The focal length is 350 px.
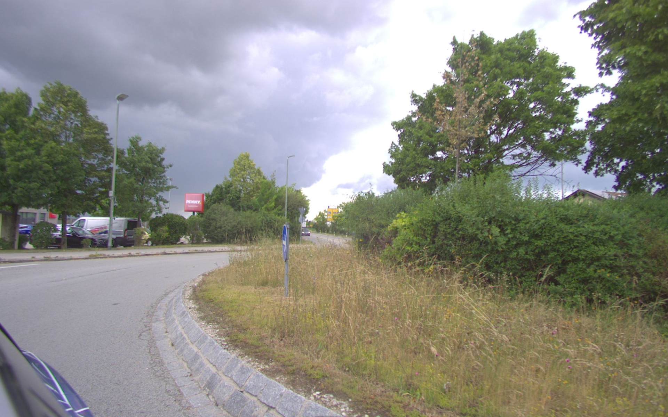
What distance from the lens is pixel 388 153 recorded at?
1522 centimetres

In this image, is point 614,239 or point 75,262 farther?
point 75,262

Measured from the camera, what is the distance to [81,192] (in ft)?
62.3

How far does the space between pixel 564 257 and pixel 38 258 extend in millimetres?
18465

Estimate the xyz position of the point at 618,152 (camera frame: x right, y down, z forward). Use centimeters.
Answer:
(926, -170, 1110)

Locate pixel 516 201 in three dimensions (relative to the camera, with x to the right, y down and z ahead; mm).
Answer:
(2623, -80, 4852)

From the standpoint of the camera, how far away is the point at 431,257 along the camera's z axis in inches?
238

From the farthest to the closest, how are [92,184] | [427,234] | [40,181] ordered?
[92,184] → [40,181] → [427,234]

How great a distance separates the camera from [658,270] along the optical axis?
4094mm

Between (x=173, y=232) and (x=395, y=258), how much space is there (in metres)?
21.6

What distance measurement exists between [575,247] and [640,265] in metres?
0.69

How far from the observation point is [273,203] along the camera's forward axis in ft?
107

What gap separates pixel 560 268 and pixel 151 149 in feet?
79.4

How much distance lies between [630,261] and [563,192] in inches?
43.2

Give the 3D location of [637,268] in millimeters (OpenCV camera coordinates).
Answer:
(3774, 729, 4244)

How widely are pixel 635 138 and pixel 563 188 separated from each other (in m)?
10.6

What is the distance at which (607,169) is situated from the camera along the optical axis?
14145mm

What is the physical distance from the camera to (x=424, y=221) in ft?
20.5

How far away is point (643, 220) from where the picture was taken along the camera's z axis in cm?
430

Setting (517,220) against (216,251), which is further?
(216,251)

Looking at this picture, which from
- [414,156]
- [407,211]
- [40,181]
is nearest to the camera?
[407,211]

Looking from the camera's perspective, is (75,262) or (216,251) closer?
(75,262)

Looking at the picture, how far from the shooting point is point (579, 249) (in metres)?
4.44
